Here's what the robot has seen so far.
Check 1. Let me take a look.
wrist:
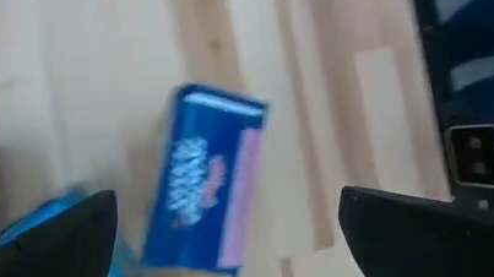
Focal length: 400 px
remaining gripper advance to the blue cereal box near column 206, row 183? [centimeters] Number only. 4.5
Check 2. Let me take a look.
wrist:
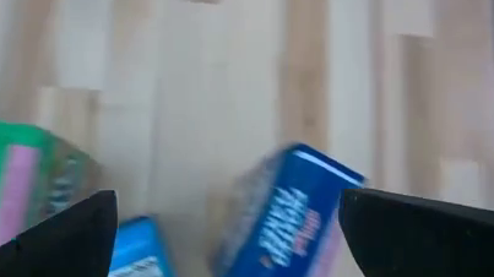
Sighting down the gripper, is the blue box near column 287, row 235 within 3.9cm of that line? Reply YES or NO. NO
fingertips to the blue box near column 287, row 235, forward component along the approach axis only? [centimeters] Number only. 4.8
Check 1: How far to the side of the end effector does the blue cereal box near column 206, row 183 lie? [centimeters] 0.4 to the left
